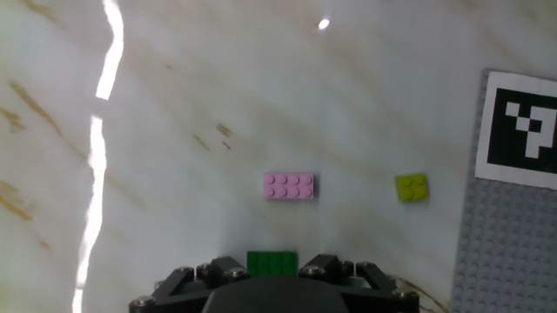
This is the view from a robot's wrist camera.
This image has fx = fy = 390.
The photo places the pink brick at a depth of 25 cm.
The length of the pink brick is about 3 cm.
